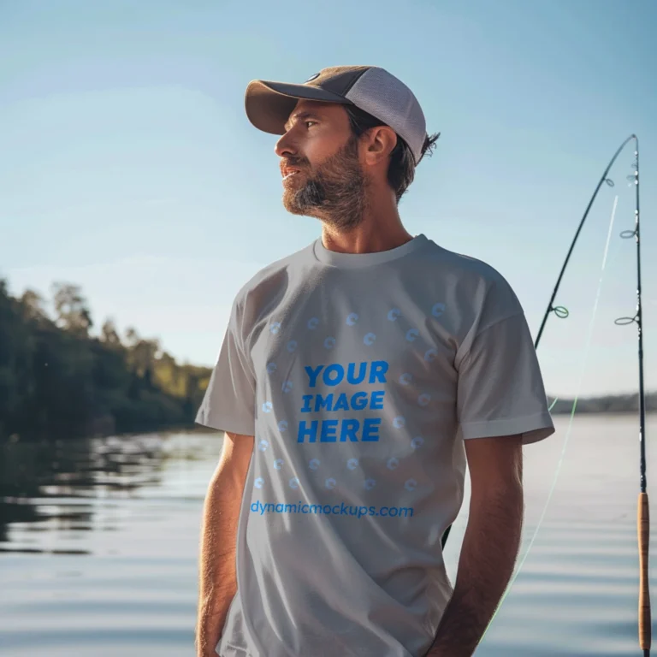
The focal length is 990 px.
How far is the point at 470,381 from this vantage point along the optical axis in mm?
1498

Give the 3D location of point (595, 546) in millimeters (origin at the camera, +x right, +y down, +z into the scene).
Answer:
(2760, 2248, 10219)

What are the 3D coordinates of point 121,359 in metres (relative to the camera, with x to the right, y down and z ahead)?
(-9.24, 1.40, 44.28)

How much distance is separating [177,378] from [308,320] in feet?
143

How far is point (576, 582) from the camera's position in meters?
8.20

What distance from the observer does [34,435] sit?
37.6m

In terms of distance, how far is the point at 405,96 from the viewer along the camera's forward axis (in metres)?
1.79

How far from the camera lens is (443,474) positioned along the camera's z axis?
4.93 ft

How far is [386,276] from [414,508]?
38 centimetres

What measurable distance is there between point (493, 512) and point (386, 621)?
23 cm

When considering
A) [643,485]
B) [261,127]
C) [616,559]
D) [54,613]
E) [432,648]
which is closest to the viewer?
[432,648]

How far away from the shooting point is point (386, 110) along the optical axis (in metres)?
1.73

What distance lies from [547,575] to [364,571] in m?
7.63

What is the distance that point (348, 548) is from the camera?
1450 millimetres

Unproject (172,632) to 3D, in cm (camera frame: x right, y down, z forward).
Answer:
(-104, 204, 662)

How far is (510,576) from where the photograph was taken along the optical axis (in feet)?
4.95

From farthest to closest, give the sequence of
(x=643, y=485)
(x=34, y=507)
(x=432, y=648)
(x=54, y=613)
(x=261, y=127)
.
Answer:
(x=34, y=507), (x=54, y=613), (x=643, y=485), (x=261, y=127), (x=432, y=648)

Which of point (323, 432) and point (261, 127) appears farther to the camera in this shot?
point (261, 127)

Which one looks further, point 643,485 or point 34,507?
point 34,507

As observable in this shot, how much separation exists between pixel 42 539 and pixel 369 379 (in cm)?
1080

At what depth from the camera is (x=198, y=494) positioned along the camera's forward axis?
15977 millimetres

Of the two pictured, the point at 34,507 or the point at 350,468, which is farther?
the point at 34,507

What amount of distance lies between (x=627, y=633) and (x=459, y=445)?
5.63m
